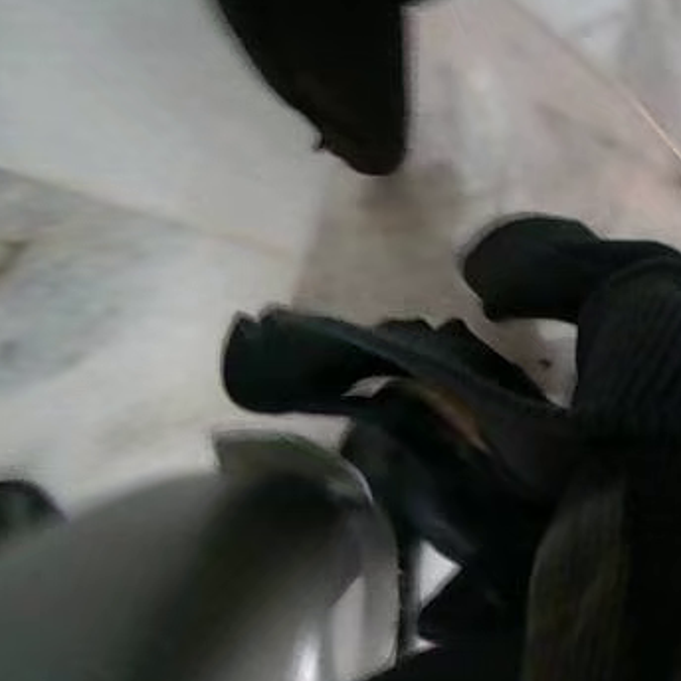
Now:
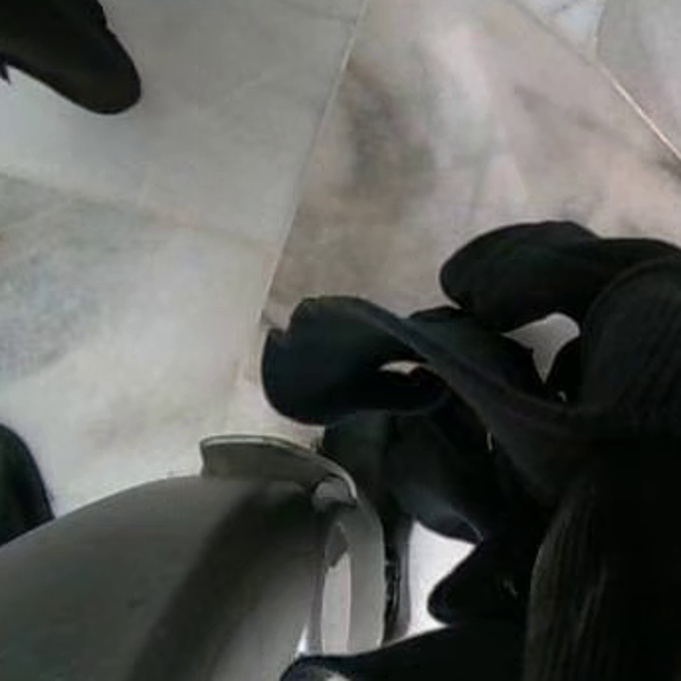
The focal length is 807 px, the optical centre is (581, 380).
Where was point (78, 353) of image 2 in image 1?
[100, 356]
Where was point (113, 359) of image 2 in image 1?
[135, 363]
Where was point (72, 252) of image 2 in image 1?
[99, 257]
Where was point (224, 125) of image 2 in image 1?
[253, 137]
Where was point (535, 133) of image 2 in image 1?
[556, 150]
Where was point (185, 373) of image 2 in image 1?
[204, 378]
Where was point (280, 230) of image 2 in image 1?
[303, 240]
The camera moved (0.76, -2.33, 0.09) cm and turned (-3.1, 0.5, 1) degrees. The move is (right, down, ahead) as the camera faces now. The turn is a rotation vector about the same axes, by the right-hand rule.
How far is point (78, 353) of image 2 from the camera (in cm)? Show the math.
In image 1: (100, 356)
Lens distortion: small
With the camera's turn undone = (100, 356) rotated by (3.1, -0.5, -1) degrees = (88, 320)
Parallax in y = 320 - 353 = -33 px
Pixels from centre = 320 - 380 = -60 px
Depth = (focal length · move down - pixels from centre · move ahead) / parallax = (807 · (-2.33) - (-60) · 0.09) / (-33) = (-1880.31 - (-5.4)) / (-33) = -1874.91 / (-33) = 56.8 cm
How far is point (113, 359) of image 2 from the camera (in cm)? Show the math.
In image 1: (135, 363)
Lens distortion: small
With the camera's turn undone = (135, 363) rotated by (3.1, -0.5, -1) degrees = (124, 327)
Parallax in y = 327 - 359 = -32 px
Pixels from centre = 327 - 380 = -53 px
Depth = (focal length · move down - pixels from centre · move ahead) / parallax = (807 · (-2.33) - (-53) · 0.09) / (-32) = (-1880.31 - (-4.77)) / (-32) = -1875.54 / (-32) = 58.6 cm
